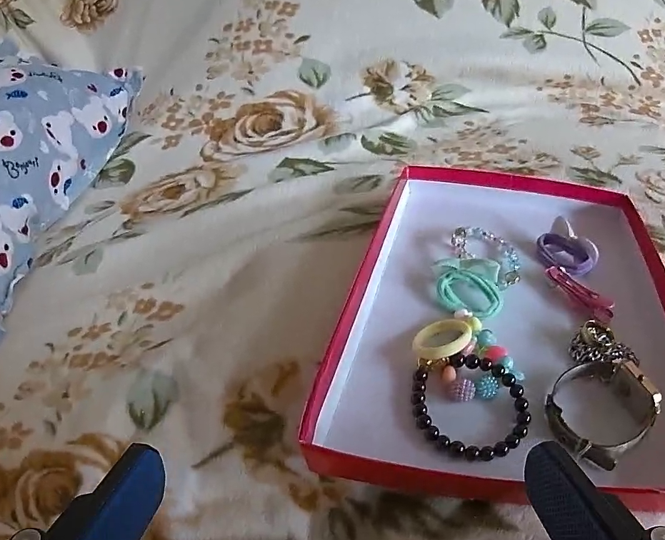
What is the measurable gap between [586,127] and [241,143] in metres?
0.47

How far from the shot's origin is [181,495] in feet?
0.73

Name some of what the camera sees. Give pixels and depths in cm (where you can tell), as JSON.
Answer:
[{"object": "black bead bracelet", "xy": [470, 411]}, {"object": "floral blanket", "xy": [265, 45], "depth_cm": 56.9}, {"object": "red shallow box", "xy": [352, 331], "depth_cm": 26.5}, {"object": "watch", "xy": [606, 410], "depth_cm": 19.7}]

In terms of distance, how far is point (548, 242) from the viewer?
316 millimetres

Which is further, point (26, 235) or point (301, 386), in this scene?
point (26, 235)

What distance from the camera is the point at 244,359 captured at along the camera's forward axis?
0.27 m

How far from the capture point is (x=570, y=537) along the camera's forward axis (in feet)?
0.24

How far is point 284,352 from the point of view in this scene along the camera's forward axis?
268 mm

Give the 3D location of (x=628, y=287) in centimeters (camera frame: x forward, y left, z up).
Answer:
(27.3, -21.8, -0.7)

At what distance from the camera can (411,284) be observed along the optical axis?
0.30 metres

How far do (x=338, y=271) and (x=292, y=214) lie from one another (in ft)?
0.39

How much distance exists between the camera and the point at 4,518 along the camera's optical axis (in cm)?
20.7

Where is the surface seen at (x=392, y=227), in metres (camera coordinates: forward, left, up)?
(0.347, -0.047, 0.034)

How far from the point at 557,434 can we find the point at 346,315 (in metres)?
0.13

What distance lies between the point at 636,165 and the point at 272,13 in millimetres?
518

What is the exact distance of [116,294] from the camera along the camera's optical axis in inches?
14.91

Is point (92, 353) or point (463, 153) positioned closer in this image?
point (92, 353)

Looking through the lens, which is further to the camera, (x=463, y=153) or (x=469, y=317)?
(x=463, y=153)
